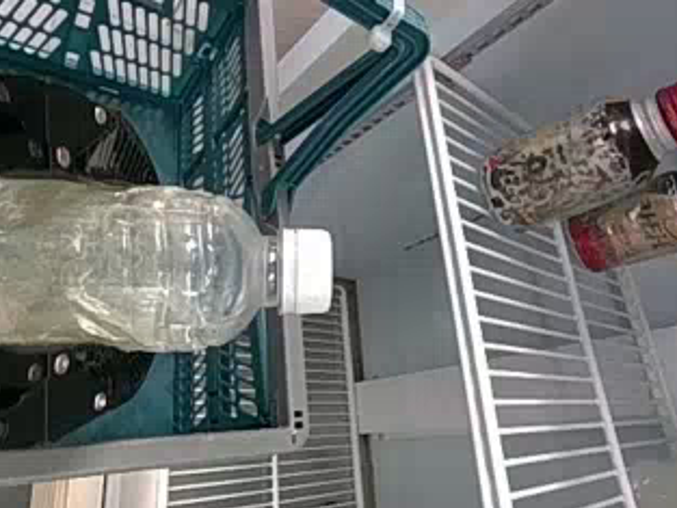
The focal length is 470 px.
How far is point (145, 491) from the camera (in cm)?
58.3
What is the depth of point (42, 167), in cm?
12.8
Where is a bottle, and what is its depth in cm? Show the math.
Location: (61, 262)
Endpoints: (121, 347), (127, 189)
Span in pixels = √((127 − 121)² + (347 − 189)²) = 158 px
True span ≈ 5.0 cm
Depth = focal length × true span ÷ span in pixels = 470 × 5.0 ÷ 158 = 14.9 cm
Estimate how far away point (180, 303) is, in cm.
14.9
